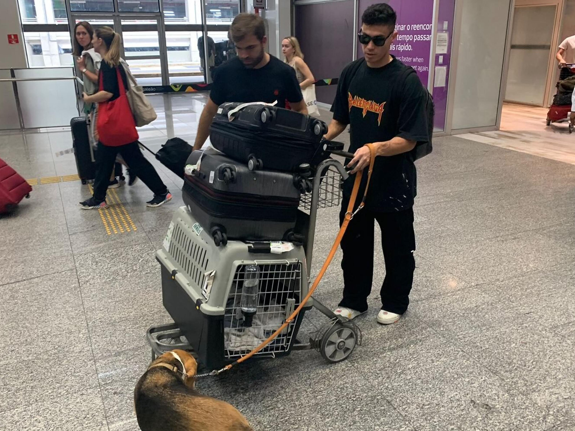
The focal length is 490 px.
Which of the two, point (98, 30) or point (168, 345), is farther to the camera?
point (98, 30)

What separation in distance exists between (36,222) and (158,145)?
3322mm

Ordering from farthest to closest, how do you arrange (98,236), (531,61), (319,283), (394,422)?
(531,61)
(98,236)
(319,283)
(394,422)

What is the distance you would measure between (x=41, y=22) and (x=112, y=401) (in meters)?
13.1

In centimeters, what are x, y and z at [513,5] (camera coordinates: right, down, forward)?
(370, -344, 807)

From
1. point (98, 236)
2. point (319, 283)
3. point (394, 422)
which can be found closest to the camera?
point (394, 422)

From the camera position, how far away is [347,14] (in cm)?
1005

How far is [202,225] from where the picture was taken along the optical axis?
81.5 inches

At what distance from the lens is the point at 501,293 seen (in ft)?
10.0

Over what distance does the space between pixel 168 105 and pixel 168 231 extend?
404 inches

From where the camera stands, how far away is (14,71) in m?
8.89

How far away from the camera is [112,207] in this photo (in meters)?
4.75

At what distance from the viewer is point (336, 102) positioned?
262 cm

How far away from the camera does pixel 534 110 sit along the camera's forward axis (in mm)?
11094

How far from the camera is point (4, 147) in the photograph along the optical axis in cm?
751

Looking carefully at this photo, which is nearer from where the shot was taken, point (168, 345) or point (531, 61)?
point (168, 345)

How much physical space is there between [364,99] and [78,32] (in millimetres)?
3472

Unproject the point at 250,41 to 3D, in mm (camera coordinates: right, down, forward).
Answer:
(-191, -888, 2531)

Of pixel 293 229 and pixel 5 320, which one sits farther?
pixel 5 320

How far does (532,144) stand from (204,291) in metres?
6.99

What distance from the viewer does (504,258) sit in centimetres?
356

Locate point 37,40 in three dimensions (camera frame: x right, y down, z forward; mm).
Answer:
(-6421, -4507, 12748)

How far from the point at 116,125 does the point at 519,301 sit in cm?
343
